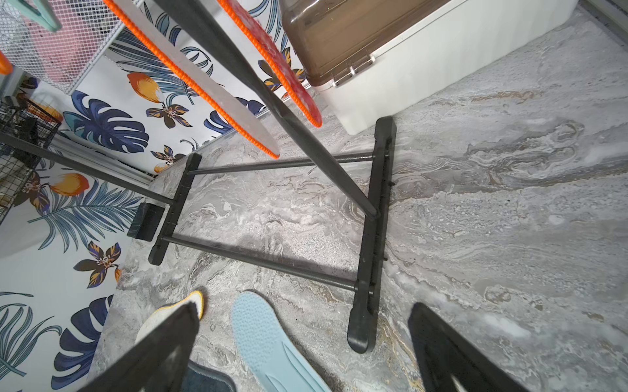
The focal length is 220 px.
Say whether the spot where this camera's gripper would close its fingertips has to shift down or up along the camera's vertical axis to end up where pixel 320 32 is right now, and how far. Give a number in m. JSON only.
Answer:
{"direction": "up", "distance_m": 0.222}

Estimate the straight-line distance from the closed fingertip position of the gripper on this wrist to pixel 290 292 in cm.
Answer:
27.9

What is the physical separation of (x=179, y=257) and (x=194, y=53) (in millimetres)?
458

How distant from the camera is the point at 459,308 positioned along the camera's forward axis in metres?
0.239

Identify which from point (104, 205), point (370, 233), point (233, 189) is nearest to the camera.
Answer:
point (370, 233)

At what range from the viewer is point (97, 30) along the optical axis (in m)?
0.338

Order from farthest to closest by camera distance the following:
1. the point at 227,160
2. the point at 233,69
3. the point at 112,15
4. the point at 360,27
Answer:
the point at 227,160 > the point at 112,15 > the point at 360,27 > the point at 233,69

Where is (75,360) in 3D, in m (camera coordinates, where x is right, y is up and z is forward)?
(-0.631, -0.434, 0.604)

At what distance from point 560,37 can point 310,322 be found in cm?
49.1

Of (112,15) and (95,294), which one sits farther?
(95,294)

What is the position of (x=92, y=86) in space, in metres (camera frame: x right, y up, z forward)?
(-0.542, 0.252, 0.561)

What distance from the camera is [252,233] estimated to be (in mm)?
451

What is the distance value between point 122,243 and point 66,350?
29.0 cm

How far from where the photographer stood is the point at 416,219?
297mm

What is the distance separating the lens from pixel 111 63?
1.685 ft

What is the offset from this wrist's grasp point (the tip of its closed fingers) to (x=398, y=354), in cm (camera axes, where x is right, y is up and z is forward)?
(10.8, -12.5, 15.7)

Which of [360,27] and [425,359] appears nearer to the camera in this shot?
[425,359]

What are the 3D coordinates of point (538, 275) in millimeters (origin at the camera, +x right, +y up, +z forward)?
(232, -78, 217)

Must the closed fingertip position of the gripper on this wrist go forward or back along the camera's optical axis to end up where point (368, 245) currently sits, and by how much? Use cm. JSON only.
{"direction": "forward", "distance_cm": 20.5}

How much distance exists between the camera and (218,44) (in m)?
0.113

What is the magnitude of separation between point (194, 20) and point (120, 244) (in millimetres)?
915

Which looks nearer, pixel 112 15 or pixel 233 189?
pixel 112 15

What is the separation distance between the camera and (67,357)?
23.38 inches

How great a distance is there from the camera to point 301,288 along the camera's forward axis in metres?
0.348

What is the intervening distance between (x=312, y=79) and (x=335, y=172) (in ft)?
0.505

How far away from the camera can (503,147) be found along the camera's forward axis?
274 mm

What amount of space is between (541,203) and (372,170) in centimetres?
18.6
